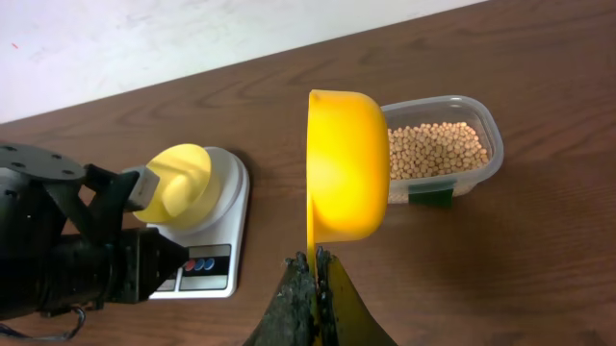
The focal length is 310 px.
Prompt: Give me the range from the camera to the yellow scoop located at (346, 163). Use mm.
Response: The depth is 97mm.

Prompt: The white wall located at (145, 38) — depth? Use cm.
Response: Roughly 62.4cm from the viewpoint.

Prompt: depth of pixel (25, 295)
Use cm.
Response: The depth is 21.5cm.

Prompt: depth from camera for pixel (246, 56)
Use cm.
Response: Estimated at 65.1cm.

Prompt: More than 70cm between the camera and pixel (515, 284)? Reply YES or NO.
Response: NO

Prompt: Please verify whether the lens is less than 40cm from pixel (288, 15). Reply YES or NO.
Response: NO

